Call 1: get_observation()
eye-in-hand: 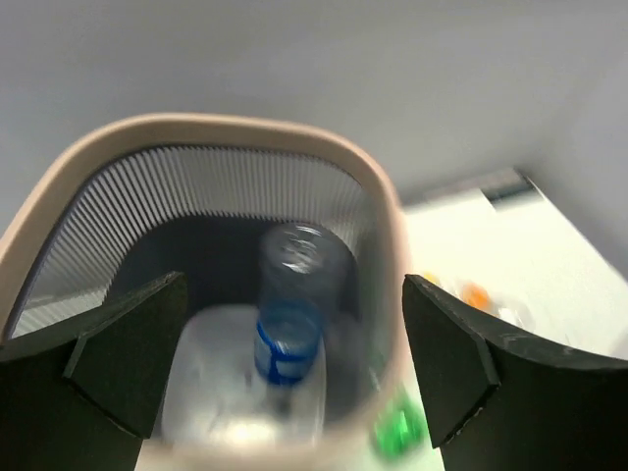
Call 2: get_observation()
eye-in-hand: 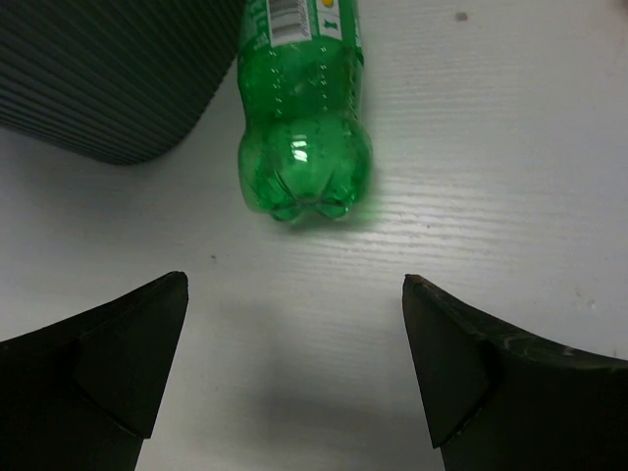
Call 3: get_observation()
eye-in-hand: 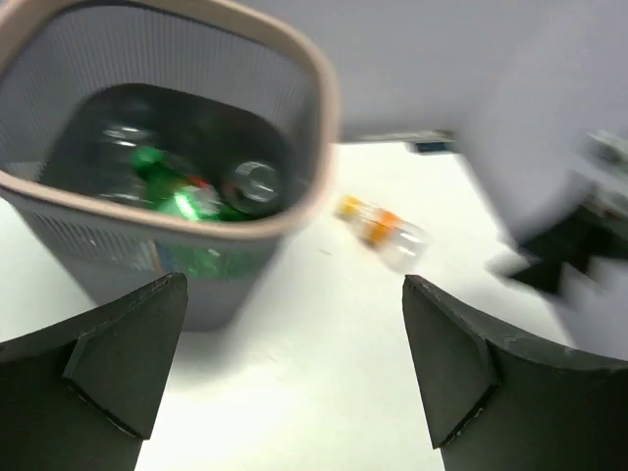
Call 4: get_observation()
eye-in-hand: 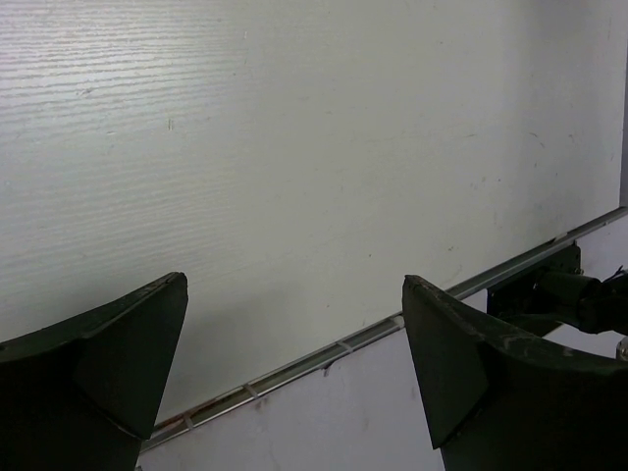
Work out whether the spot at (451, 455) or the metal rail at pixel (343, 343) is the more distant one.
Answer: The metal rail at pixel (343, 343).
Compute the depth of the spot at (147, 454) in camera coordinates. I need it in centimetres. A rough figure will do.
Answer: 27 cm.
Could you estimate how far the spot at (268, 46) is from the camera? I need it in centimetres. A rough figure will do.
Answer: 27 cm.
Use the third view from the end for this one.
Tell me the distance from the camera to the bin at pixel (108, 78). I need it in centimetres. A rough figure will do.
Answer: 17 cm.
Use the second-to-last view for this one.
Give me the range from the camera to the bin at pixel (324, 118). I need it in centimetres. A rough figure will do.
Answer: 33 cm.
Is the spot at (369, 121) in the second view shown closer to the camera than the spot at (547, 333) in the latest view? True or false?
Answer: True.
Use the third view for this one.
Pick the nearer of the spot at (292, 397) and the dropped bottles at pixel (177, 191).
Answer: The dropped bottles at pixel (177, 191).
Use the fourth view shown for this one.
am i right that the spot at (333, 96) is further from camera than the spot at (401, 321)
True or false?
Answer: False.
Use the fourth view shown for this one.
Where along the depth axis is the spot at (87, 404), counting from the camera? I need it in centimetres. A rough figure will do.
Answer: 9 cm.
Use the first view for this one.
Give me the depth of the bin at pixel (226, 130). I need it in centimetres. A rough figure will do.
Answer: 33 cm.
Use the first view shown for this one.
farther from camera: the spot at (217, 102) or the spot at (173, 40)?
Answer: The spot at (217, 102).
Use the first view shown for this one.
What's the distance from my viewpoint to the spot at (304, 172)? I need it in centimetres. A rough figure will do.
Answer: 35 cm.
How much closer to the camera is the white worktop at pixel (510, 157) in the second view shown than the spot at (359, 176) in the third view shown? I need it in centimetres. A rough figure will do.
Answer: 53 cm.
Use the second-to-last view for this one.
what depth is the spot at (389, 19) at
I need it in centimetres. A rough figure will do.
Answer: 56 cm.
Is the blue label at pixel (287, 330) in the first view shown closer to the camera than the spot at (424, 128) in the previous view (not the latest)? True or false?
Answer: True.
